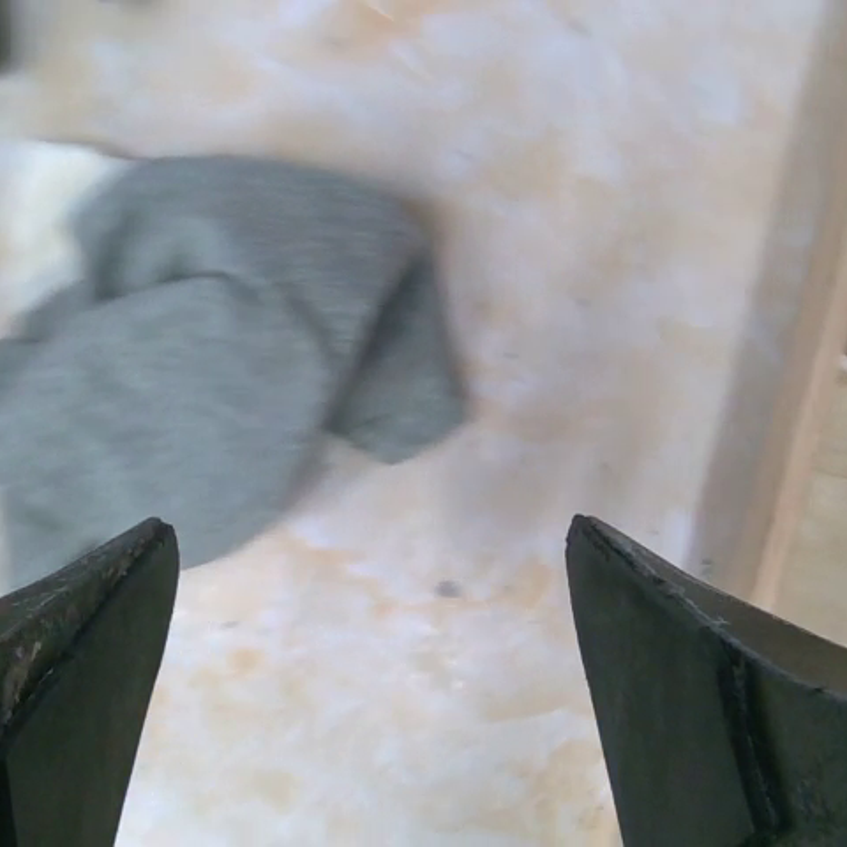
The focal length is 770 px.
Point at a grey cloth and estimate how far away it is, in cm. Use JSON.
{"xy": [244, 334], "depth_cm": 23.8}
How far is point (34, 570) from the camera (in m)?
0.301
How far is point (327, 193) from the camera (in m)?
0.240
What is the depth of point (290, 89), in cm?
28.1
